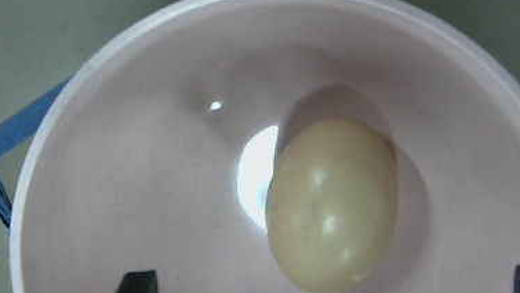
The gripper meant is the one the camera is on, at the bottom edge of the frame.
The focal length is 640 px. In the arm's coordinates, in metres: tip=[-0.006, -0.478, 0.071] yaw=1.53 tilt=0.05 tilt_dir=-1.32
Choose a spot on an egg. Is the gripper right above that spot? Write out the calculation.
Egg: pixel (331, 196)
Where the gripper would land: (329, 242)
Offset right in the image ~ 0.000 m
Offset up in the image ~ 0.013 m
Image right, in the arm's axes = (cos(yaw), sin(yaw)) = (cos(1.53), sin(1.53)) = (0.041, 0.999)
Image up, in the arm's axes = (-sin(yaw), cos(yaw)) = (-0.999, 0.041)
Move = offset right * image right + offset up * image up = 0.000 * (0.041, 0.999) + 0.013 * (-0.999, 0.041) = (-0.013, 0.001) m
Target = tip + move = (-0.006, -0.478) + (-0.013, 0.001) = (-0.019, -0.477) m
Distance to move = sqrt((-0.013)**2 + 0.001**2) = 0.013 m
Lined up (within 0.02 m)? 0.013 < 0.02, so yes
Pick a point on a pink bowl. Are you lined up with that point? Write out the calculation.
Pink bowl: pixel (148, 166)
Where the gripper would land: (329, 242)
Offset right in the image ~ -0.060 m
Offset up in the image ~ 0.017 m
Image right, in the arm's axes = (cos(yaw), sin(yaw)) = (cos(1.53), sin(1.53)) = (0.041, 0.999)
Image up, in the arm's axes = (-sin(yaw), cos(yaw)) = (-0.999, 0.041)
Move = offset right * image right + offset up * image up = -0.060 * (0.041, 0.999) + 0.017 * (-0.999, 0.041) = (-0.019, -0.059) m
Target = tip + move = (-0.006, -0.478) + (-0.019, -0.059) = (-0.025, -0.537) m
Distance to move = sqrt((-0.019)**2 + (-0.059)**2) = 0.062 m
Lined up (within 0.02 m)? 0.062 >= 0.02, so no
